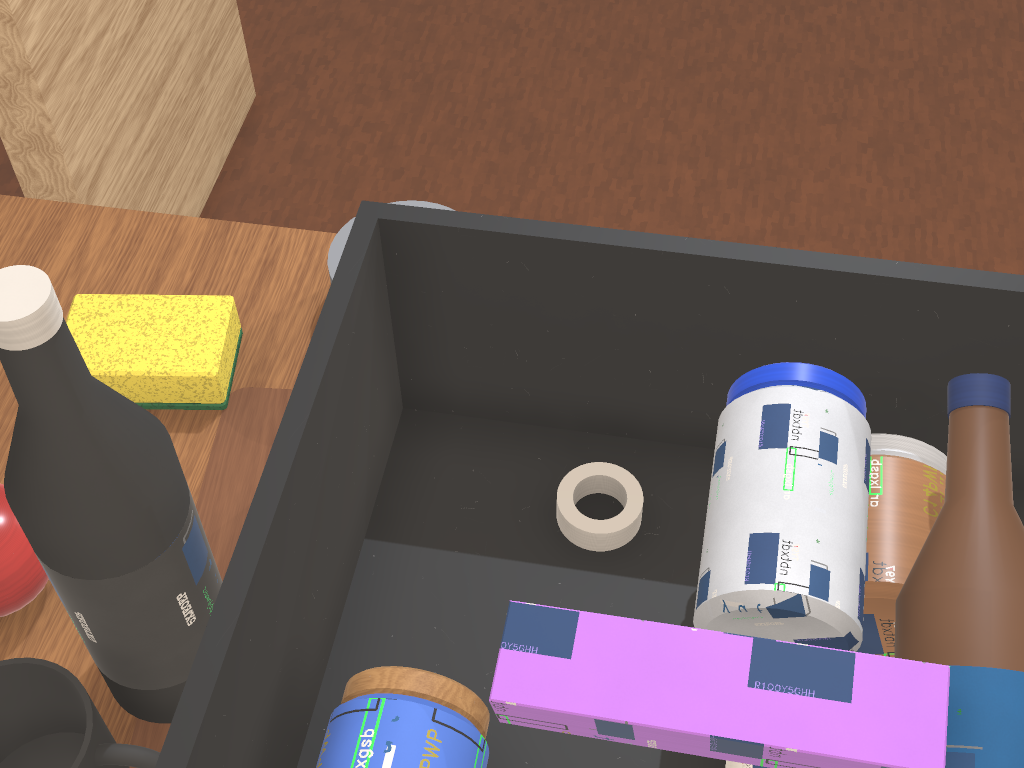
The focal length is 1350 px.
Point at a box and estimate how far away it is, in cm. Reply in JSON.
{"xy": [717, 692], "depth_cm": 57.6}
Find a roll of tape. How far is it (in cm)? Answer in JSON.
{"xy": [594, 528], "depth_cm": 78.2}
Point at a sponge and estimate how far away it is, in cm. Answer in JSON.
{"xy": [160, 347], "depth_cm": 85.5}
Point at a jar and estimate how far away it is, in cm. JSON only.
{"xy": [406, 723], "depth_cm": 64.0}
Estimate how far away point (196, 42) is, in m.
2.096
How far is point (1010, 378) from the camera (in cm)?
74.3
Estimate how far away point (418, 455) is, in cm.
84.1
